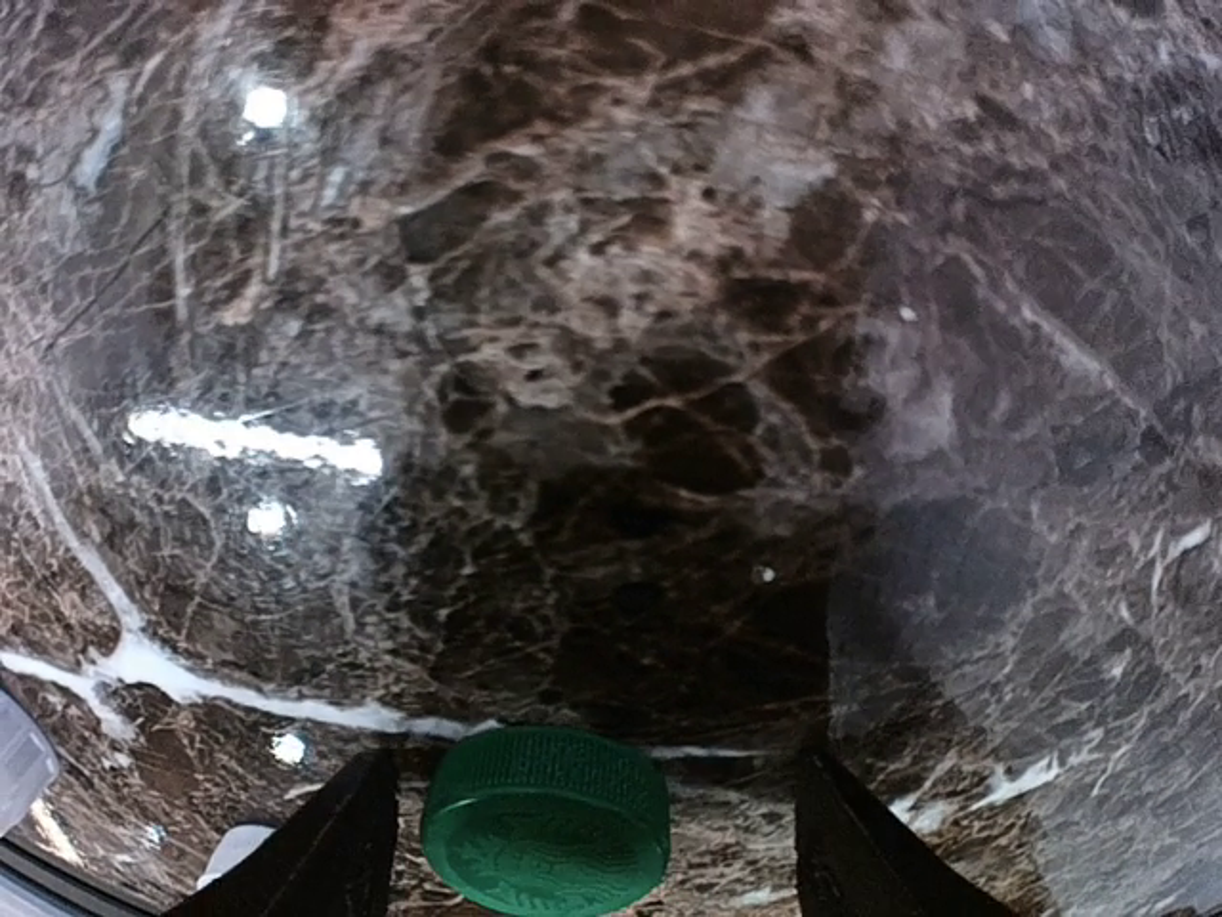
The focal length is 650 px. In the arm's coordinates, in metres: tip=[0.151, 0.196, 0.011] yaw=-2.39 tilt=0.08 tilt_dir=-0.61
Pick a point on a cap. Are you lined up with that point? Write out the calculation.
Cap: pixel (545, 822)
Going straight down, the gripper lands at: (595, 791)
Gap right in the picture ≈ -0.006 m
Gap up in the picture ≈ 0.003 m
Picture right, in the arm's axes = (cos(yaw), sin(yaw)) = (cos(-2.39), sin(-2.39)) = (-0.731, -0.683)
Picture up, in the arm's axes = (-sin(yaw), cos(yaw)) = (0.683, -0.731)
Move = gap right × picture right + gap up × picture up = -0.006 × (-0.731, -0.683) + 0.003 × (0.683, -0.731) = (0.006, 0.002) m
Target = tip + move = (0.151, 0.196) + (0.006, 0.002) = (0.157, 0.198) m
Distance to move = √(0.006² + 0.002²) = 0.006 m
Lined up (within 0.02 m)? 0.006 < 0.02, so yes
